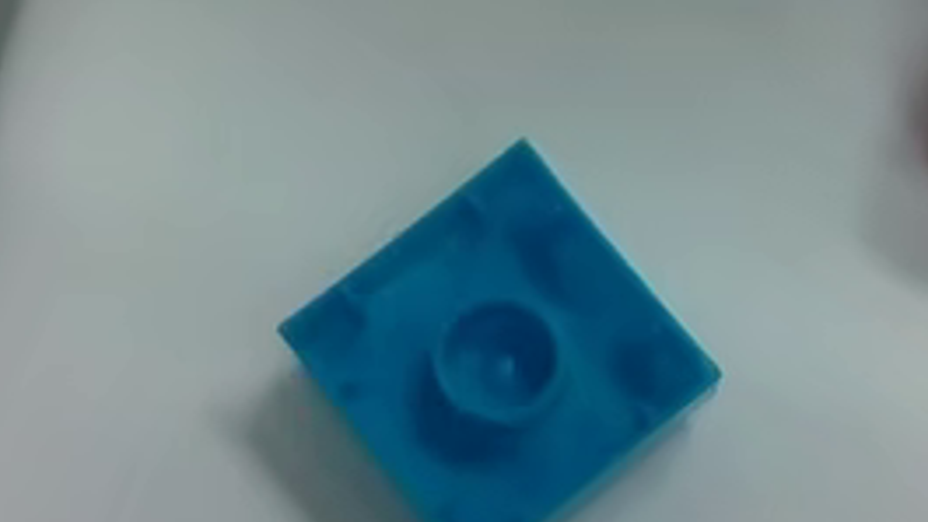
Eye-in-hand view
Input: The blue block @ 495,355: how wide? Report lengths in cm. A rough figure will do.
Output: 3 cm.
